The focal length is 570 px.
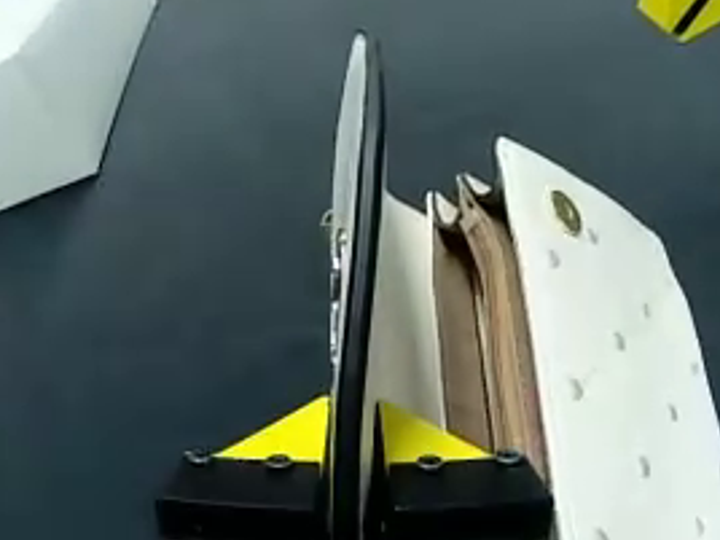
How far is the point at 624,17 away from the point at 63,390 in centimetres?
55.5

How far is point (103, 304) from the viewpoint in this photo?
0.396 meters

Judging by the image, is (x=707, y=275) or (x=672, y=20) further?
(x=707, y=275)

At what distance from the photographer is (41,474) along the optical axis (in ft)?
1.054

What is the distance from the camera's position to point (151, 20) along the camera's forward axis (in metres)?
0.692

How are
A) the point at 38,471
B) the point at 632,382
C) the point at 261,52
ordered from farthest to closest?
the point at 261,52 → the point at 38,471 → the point at 632,382

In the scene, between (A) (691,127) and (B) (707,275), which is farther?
(A) (691,127)

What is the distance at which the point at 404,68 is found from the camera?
47.0cm

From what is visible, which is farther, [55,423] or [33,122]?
[33,122]

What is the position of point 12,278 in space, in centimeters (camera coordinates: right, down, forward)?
(-31.3, 1.5, 44.5)

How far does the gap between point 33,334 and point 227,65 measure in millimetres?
332

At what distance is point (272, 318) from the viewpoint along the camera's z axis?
0.352 metres

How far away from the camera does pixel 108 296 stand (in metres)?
0.400

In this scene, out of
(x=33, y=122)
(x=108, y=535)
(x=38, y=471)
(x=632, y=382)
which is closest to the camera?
(x=632, y=382)

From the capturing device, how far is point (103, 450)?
1.060 feet

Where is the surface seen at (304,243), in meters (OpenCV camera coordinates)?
(-0.037, -0.018, 0.383)

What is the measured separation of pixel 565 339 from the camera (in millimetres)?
165

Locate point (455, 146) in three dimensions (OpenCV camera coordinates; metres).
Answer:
(0.069, -0.088, 0.399)

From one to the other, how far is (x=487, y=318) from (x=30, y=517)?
32.0 cm

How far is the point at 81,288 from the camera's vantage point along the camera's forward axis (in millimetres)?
413

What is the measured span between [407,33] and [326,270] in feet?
0.888

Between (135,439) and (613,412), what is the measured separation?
10.91 inches

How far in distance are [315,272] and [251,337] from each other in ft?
0.192
